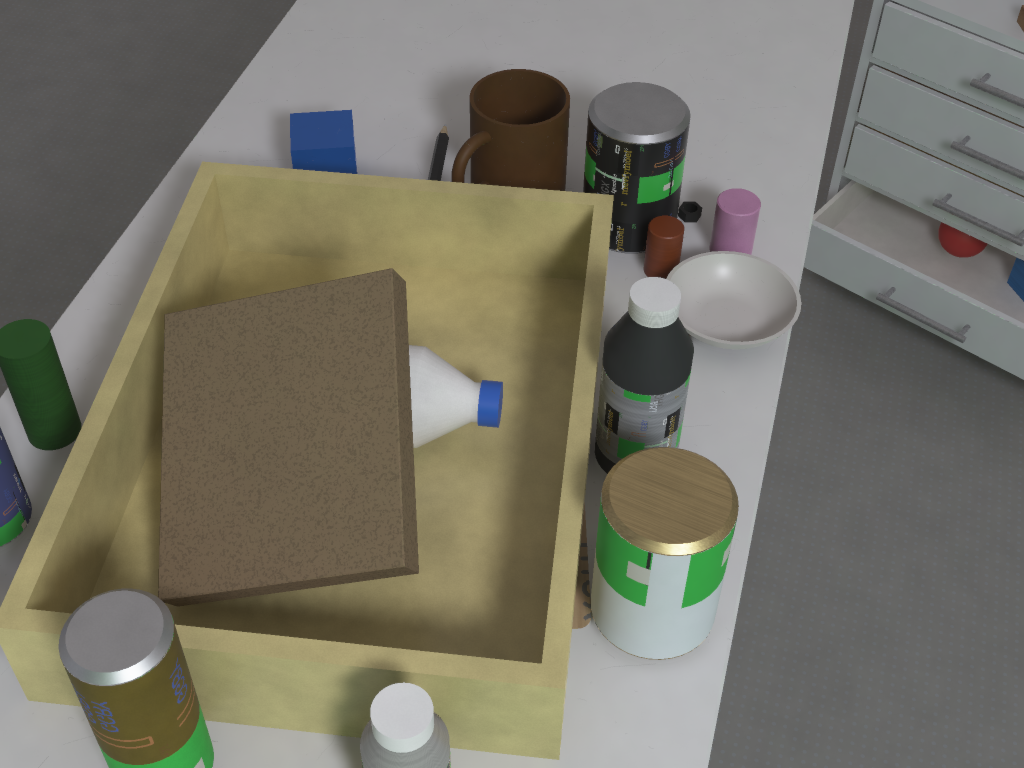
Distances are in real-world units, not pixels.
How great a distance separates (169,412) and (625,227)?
37.2 centimetres

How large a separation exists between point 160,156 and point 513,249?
1723 mm

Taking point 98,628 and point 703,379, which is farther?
point 703,379

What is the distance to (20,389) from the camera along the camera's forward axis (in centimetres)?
82.6

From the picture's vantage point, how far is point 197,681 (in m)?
0.704

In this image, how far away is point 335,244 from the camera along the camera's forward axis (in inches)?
38.85

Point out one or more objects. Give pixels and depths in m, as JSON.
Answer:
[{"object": "can", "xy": [135, 682], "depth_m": 0.608}, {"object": "box", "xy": [287, 442], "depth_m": 0.769}]

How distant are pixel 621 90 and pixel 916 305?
1.192 m

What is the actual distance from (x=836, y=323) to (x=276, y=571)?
1645 millimetres

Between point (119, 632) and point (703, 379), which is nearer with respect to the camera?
point (119, 632)

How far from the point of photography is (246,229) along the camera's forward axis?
3.236 ft

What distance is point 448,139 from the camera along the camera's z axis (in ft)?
3.601

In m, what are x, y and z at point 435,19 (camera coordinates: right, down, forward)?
(-0.072, -0.341, 1.236)

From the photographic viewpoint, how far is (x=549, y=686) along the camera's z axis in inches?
26.29

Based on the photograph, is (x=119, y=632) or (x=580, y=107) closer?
(x=119, y=632)

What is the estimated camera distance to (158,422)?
0.879m

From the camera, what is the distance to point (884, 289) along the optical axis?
2.050 meters

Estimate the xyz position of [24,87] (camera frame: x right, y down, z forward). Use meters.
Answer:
(-0.987, -0.600, 2.672)
